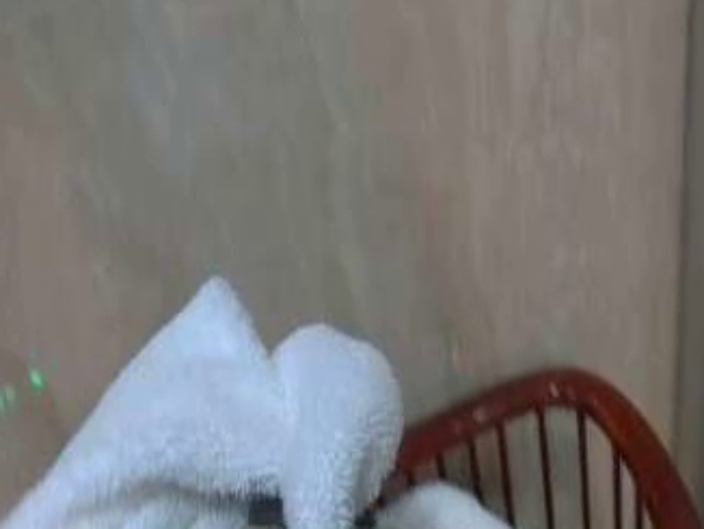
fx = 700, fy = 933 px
In this image, the depth of the surface at column 119, row 290 is roughly 0.34 meters.
In this image, the depth of the surface at column 497, row 476 is roughly 0.41 meters.
In this image, the depth of the surface at column 55, row 389 is roughly 0.34 meters.
In this image, the depth of the surface at column 199, row 85 is roughly 0.32 meters.
In this image, the depth of the surface at column 154, row 245 is roughly 0.34 meters.
